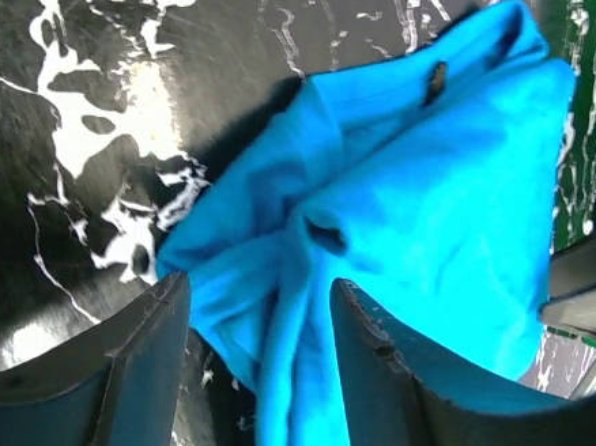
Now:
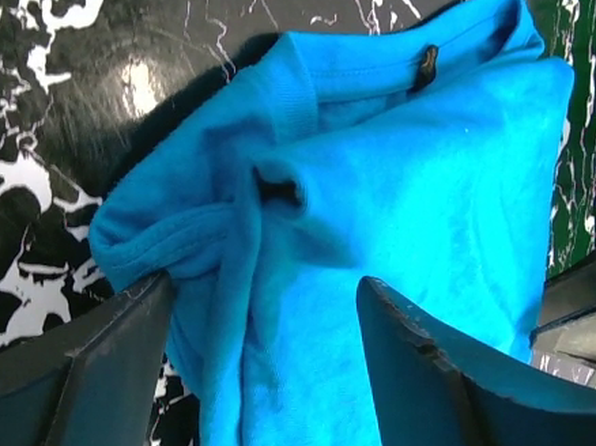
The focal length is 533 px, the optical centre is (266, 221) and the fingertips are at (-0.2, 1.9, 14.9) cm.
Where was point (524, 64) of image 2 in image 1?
[527, 70]
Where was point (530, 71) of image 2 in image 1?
[532, 77]
